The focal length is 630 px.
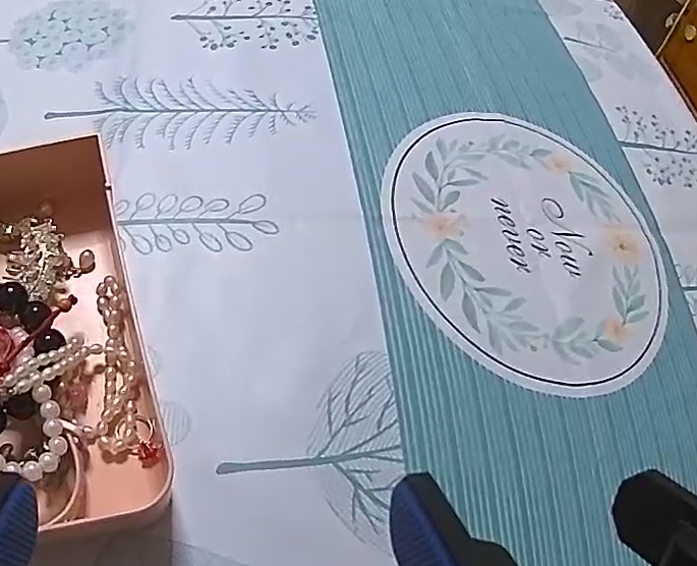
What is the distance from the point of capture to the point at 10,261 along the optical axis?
0.869 feet

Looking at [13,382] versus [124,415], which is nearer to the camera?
[13,382]

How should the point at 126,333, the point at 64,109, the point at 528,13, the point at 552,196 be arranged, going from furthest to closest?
the point at 528,13, the point at 552,196, the point at 64,109, the point at 126,333

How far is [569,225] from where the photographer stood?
0.390 m

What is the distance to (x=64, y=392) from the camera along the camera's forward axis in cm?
24.2

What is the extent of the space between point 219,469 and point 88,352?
77 mm

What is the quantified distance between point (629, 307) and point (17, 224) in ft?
1.170

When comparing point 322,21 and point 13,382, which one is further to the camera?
point 322,21

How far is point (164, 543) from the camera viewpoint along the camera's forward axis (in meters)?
0.234

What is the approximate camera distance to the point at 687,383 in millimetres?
353

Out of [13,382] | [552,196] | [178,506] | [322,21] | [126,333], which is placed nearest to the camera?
[13,382]

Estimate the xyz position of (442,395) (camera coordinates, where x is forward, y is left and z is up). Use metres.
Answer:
(0.304, -0.047, -0.054)

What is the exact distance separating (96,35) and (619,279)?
38.2 centimetres

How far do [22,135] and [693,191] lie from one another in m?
0.493

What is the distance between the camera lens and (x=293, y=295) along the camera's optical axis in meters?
0.311

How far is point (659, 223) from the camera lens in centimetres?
42.1

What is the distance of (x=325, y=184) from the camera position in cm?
35.3

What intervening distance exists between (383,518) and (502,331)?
0.404 feet

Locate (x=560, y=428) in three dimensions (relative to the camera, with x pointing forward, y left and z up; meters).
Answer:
(0.312, -0.114, -0.074)

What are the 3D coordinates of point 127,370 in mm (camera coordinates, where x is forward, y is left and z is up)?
(262, 97, -39)

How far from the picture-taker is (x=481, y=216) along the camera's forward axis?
14.67 inches

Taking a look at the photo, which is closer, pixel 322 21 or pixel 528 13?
pixel 322 21

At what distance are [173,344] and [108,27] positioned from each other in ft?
0.810
